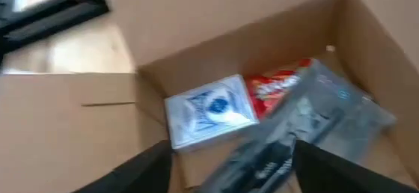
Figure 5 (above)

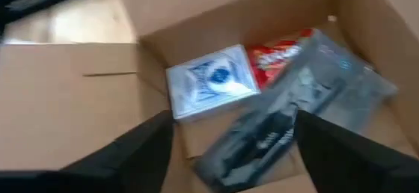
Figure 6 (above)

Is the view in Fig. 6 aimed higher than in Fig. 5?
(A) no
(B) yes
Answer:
A
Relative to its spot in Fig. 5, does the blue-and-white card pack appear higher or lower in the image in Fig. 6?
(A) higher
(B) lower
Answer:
A
